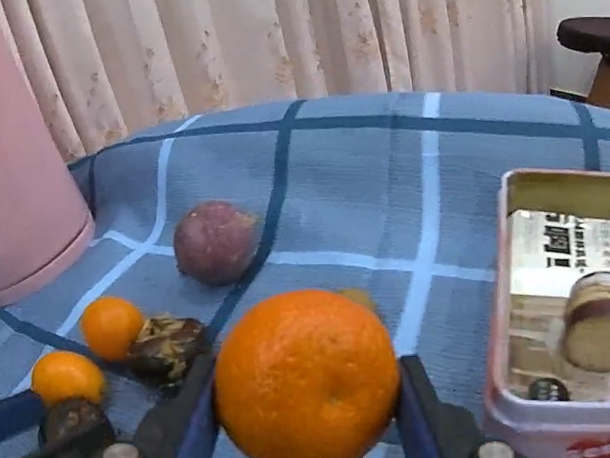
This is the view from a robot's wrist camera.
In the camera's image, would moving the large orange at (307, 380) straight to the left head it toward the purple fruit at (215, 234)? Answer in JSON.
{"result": "yes"}
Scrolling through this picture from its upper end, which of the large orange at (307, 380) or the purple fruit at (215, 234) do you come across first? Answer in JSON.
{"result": "the purple fruit"}
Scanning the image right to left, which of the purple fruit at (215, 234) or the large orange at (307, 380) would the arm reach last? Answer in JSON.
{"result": "the purple fruit"}
